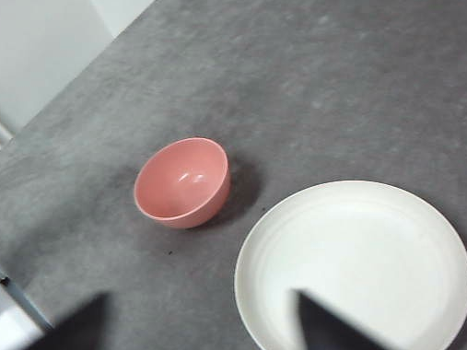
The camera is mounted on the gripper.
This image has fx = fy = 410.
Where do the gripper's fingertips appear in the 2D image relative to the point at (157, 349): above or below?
Above.

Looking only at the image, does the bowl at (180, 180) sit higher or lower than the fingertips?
Higher.

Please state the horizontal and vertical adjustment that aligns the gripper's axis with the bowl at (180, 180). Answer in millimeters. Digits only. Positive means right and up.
(-25, -97)

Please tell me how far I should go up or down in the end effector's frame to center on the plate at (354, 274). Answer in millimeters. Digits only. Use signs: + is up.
-134

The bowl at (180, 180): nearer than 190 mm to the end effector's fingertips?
No.

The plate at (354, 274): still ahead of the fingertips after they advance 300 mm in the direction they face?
No.

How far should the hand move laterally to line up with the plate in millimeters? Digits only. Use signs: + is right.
+146

